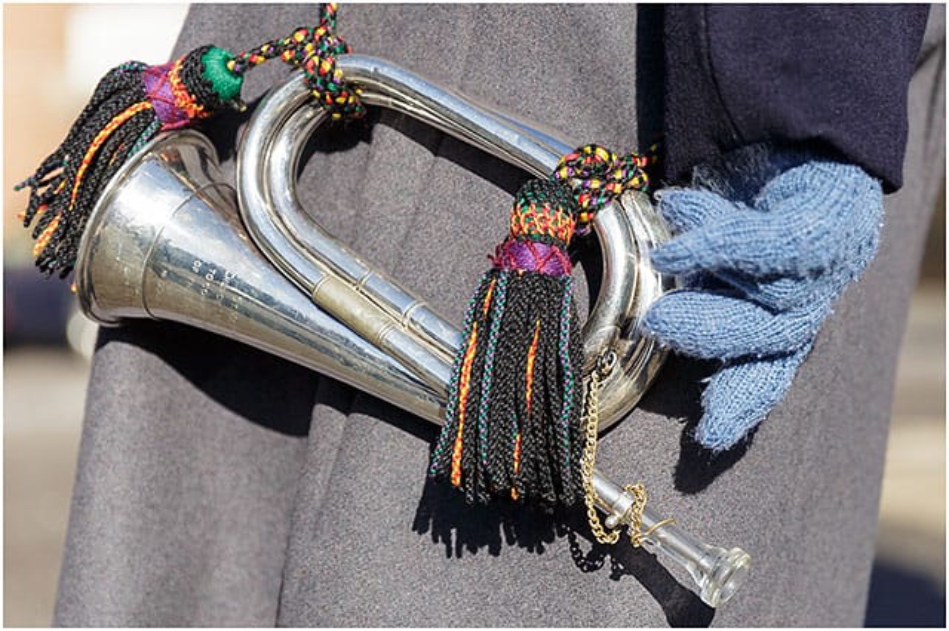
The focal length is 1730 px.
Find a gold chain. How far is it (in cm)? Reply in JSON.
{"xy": [587, 474], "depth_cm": 93.3}
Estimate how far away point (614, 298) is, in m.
0.94
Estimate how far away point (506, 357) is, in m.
0.92
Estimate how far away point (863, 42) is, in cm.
86.5
